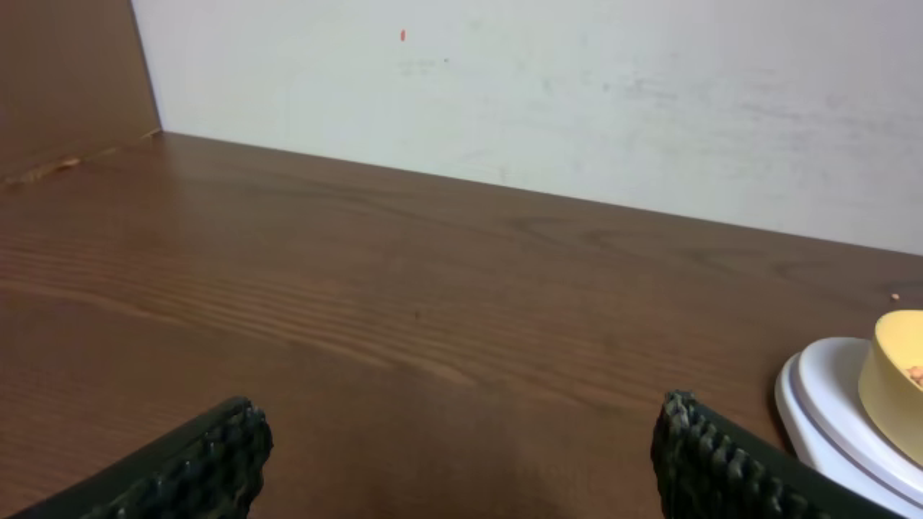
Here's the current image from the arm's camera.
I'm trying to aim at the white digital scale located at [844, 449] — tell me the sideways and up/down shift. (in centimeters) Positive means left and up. [-22.0, -14.4]
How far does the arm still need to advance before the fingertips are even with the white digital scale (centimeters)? 12.3
